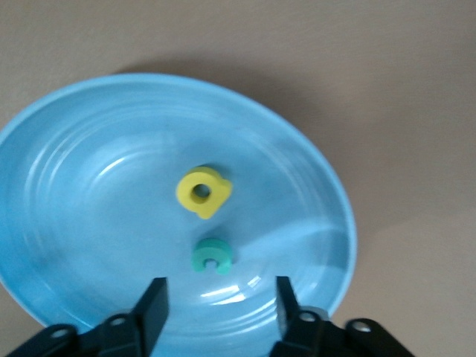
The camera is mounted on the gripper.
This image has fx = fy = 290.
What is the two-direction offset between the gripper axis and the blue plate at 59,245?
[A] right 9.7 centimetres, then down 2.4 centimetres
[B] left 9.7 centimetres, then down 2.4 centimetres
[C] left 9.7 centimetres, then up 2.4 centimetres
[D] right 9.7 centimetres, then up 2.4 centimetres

[C]

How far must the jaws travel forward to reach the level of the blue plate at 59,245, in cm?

0.7 centimetres

